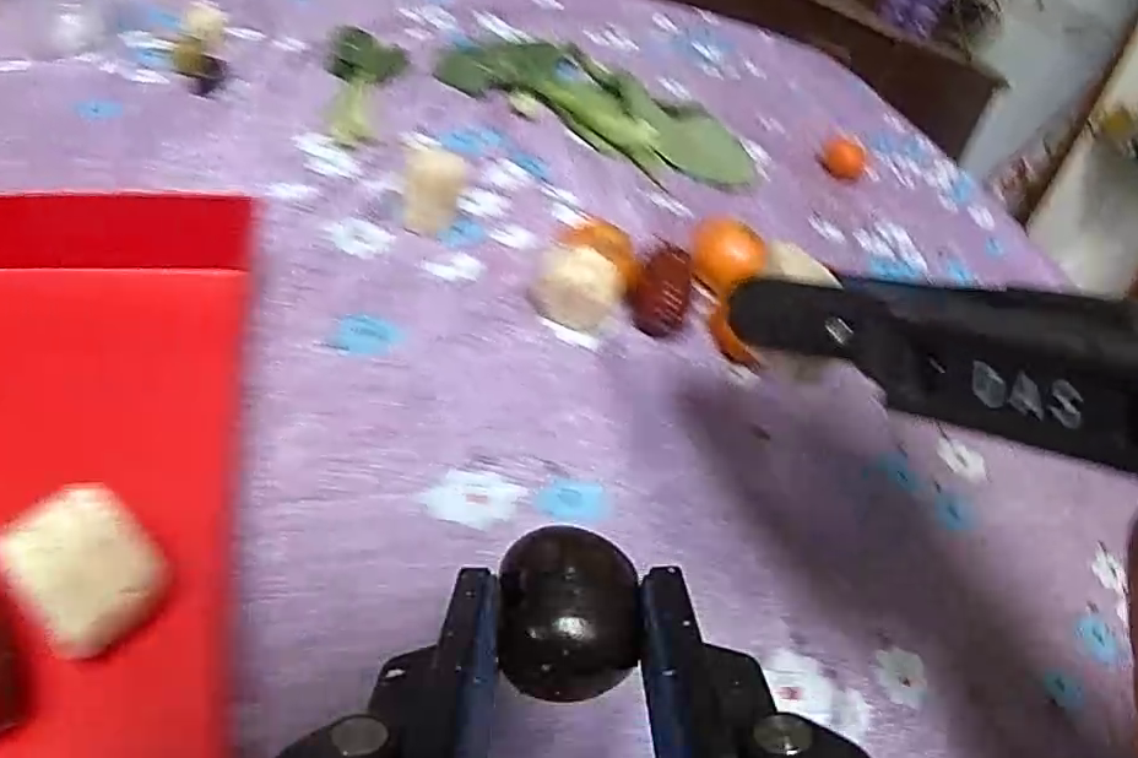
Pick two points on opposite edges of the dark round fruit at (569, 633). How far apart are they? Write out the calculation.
Physical size: about 2.9 cm
Endpoints: (569, 526), (569, 700)
Size in the image = 700 - 526 = 174 px
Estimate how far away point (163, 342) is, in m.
0.230
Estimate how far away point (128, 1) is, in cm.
44.4
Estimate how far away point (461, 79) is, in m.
0.436
